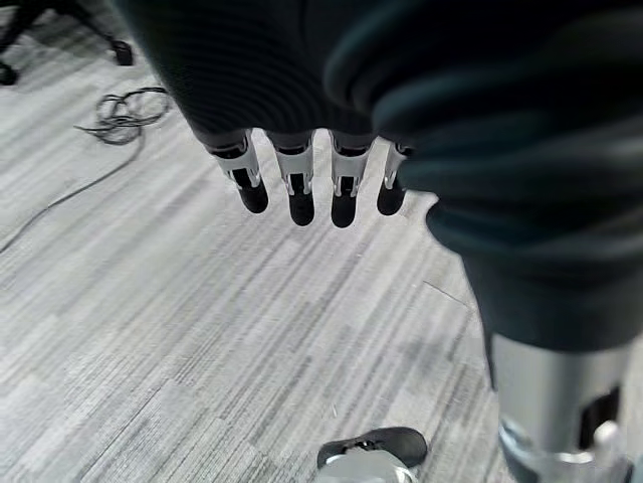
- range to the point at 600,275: 0.056m.
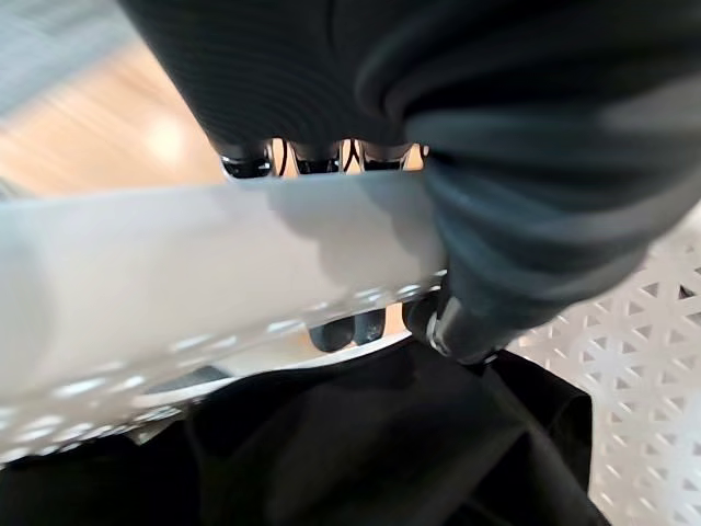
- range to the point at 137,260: 0.059m.
